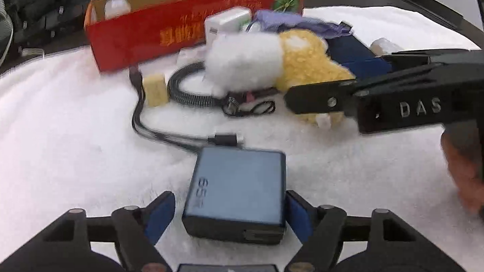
If the hand sits mid-frame, which side of it, left or right, has less room to spare because of the yellowish eraser?
[A] right
[B] left
Answer: [B] left
Suppose the white adapter stays put and the yellowish eraser is blown toward it. Would the yellowish eraser drift to the right in the photo?
[A] yes
[B] no
Answer: [A] yes
If the robot turns its camera a little to the left, does the white towel at (45, 143) move toward the middle of the view?
[A] yes
[B] no
Answer: [A] yes
Would the dark blue charger block at (237, 193) take up less of the picture if it were relocated to the white adapter's position?
[A] no
[B] yes
Answer: [B] yes
